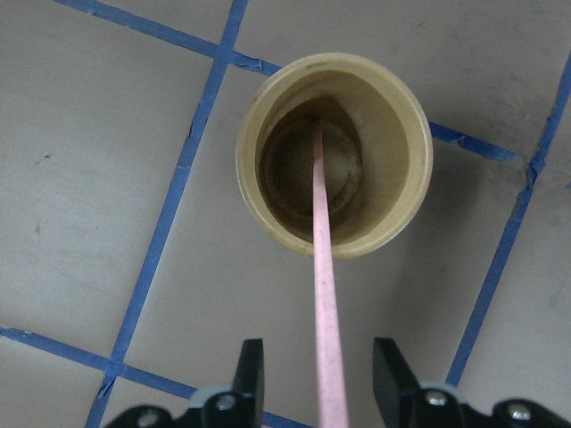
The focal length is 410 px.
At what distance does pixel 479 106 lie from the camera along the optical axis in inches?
11.59

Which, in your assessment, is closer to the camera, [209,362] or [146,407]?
[146,407]

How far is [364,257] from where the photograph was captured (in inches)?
11.75

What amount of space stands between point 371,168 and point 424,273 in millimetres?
97

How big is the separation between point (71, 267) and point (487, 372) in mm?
313

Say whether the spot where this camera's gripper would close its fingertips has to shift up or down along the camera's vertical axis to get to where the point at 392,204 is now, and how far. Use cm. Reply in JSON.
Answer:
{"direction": "up", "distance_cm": 6.3}

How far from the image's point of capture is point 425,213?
298 mm

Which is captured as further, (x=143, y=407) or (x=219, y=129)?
(x=219, y=129)

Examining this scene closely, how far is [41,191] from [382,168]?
0.236m

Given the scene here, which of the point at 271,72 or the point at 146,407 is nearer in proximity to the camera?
the point at 146,407

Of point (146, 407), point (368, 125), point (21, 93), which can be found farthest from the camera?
point (21, 93)

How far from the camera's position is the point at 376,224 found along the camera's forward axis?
183 millimetres

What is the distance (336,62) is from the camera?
0.170m

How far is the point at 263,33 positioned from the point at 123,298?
21.3 cm

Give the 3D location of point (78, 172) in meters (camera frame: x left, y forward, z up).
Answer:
(0.150, 0.292, 0.027)

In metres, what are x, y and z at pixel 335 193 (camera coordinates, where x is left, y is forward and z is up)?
(-0.031, 0.287, 0.013)

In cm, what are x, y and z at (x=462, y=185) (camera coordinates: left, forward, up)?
(-12.4, 29.7, 1.9)

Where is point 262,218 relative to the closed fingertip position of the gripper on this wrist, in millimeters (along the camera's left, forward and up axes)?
(22, 10, 57)

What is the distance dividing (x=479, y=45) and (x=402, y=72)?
5.8 centimetres

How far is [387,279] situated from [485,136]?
0.408 ft

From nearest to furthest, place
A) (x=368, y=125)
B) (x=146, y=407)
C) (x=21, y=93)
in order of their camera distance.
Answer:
(x=146, y=407) < (x=368, y=125) < (x=21, y=93)

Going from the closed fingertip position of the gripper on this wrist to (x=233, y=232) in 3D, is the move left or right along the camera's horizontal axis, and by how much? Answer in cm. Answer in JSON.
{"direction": "left", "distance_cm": 5.2}

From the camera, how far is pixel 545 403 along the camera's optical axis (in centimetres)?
30.8

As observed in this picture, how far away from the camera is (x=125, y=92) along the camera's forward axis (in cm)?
28.9

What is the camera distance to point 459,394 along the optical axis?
0.304 metres

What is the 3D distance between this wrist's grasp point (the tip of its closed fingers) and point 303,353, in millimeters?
149

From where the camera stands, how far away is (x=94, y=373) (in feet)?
0.983
